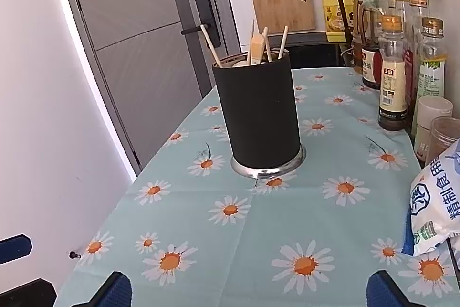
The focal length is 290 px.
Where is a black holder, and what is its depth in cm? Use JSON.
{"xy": [256, 96], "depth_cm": 35.5}
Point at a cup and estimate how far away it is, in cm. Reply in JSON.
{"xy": [445, 128], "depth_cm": 29.2}
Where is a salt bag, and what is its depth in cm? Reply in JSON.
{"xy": [453, 193], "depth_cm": 25.0}
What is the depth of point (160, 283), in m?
0.307
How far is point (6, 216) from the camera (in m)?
1.045
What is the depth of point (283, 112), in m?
0.380
